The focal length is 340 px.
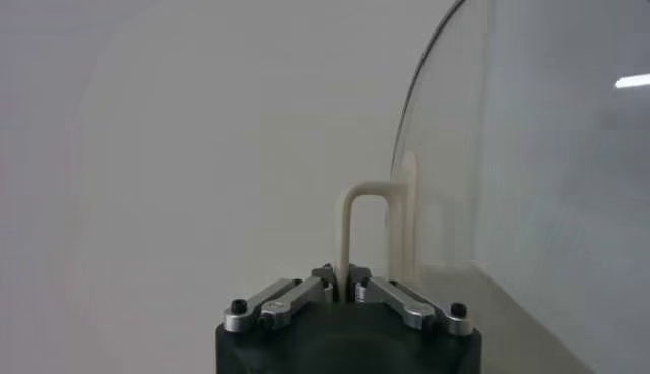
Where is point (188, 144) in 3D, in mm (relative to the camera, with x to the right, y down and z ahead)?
(-182, -63, 444)

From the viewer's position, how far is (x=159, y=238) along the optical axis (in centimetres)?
45.7

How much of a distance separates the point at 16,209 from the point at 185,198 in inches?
9.87

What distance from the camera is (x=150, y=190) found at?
0.45m

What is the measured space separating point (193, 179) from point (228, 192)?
51 mm

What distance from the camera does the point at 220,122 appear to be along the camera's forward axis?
1.435 ft

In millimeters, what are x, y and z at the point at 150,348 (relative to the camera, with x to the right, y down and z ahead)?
(-246, 219, 468)

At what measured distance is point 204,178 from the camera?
17.49 inches

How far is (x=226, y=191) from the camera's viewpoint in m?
0.44

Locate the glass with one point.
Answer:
[528, 152]

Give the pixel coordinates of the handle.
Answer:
(343, 226)

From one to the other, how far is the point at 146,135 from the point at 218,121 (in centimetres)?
10.3

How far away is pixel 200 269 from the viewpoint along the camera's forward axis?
1.486 feet

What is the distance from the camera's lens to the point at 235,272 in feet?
1.47

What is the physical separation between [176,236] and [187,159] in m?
0.11

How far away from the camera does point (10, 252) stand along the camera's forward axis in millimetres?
476
